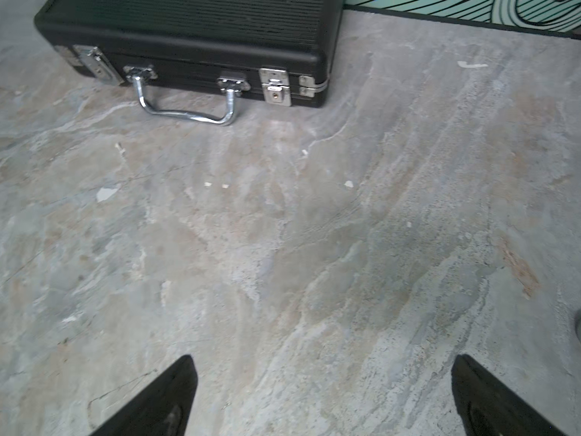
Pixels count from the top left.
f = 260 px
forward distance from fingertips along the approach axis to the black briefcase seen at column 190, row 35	23.4 centimeters
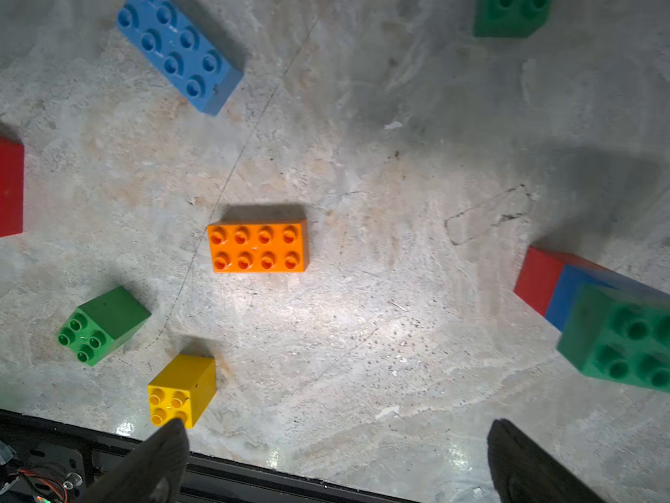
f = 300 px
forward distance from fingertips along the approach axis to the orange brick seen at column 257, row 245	12.2 centimeters
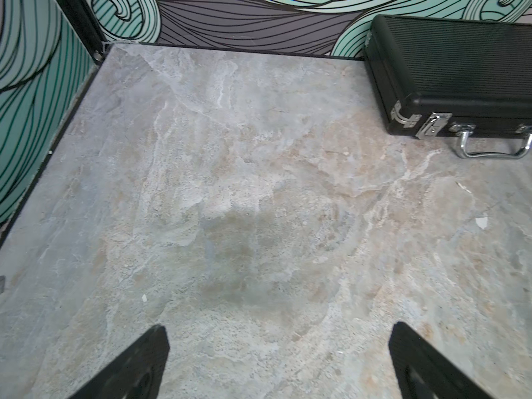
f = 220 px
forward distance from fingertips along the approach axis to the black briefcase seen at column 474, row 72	30.3 centimeters
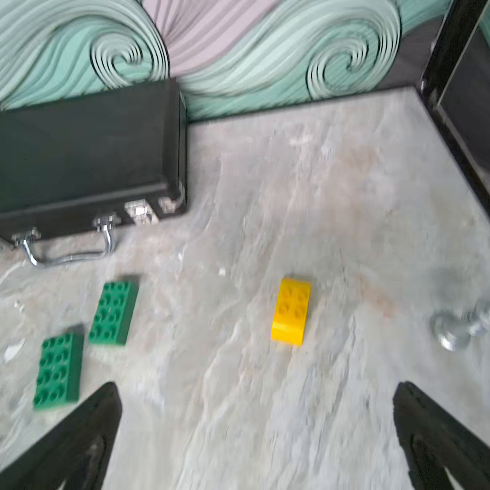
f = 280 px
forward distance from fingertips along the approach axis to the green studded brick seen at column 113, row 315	16.8 centimeters
